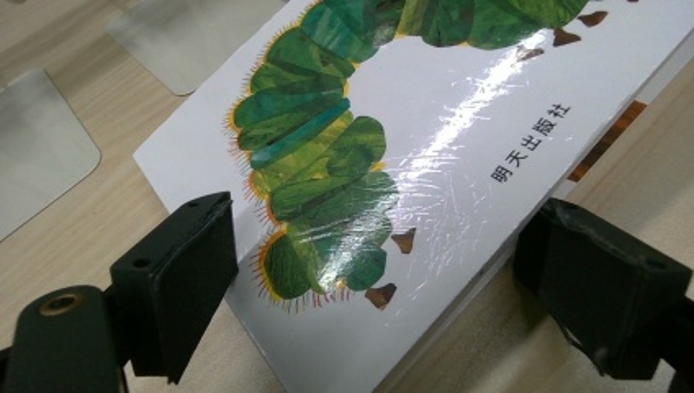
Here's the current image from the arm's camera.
Prompt: Is pixel x=285, y=272 farther from the camera than pixel x=159, y=133, or is it the other way around?
a: pixel x=285, y=272
b: pixel x=159, y=133
Response: b

Prompt: Is pixel x=297, y=66 farther from the camera than pixel x=560, y=20, or is it the other way around?
a: pixel x=560, y=20
b: pixel x=297, y=66
Response: b

Prompt: Camera distance of pixel x=514, y=292?
a: 101 mm
b: 63 mm
c: 39 mm
Response: a

Prompt: Estimate the camera's range to pixel x=442, y=31.
a: 190 mm
b: 101 mm
c: 357 mm
Response: b

Prompt: From the camera's point of view, is pixel x=326, y=89 more than 200 mm away?
a: Yes
b: No
Response: b

Prompt: Report the point-to-point distance between pixel x=285, y=272 and pixel x=159, y=133.
a: 61 mm
b: 130 mm
c: 89 mm
Response: c

